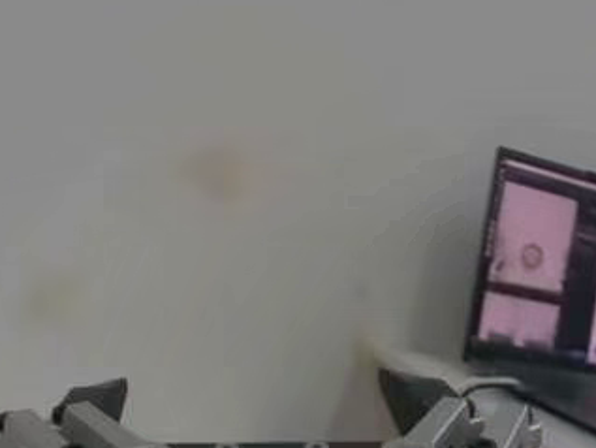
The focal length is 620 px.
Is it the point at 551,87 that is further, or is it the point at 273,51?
the point at 551,87

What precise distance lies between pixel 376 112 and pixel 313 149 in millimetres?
103

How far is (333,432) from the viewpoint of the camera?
828mm

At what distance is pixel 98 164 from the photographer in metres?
0.698

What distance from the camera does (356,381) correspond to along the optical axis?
838 mm

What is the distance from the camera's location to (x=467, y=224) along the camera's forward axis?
88.9cm

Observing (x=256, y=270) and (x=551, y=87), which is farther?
(x=551, y=87)

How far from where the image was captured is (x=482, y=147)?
892 millimetres

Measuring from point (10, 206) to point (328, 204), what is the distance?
38.8 cm

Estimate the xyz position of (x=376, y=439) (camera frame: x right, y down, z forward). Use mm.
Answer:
(106, 294, 852)

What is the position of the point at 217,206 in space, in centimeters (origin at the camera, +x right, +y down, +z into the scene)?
(-10.0, -2.2, 75.4)

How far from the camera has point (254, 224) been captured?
0.773 metres

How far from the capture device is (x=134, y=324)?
72.0 centimetres

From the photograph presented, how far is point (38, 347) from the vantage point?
0.678 m

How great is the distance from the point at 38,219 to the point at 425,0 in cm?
56.9

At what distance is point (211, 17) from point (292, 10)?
0.105m

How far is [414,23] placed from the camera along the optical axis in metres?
0.843

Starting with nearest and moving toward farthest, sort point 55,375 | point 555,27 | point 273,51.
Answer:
point 55,375 → point 273,51 → point 555,27

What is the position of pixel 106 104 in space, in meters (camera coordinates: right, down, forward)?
(-0.222, -0.138, 0.699)

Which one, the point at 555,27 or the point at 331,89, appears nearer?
the point at 331,89

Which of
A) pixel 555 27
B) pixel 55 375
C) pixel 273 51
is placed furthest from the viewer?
pixel 555 27

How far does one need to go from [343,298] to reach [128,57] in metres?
0.404

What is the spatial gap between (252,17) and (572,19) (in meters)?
0.480
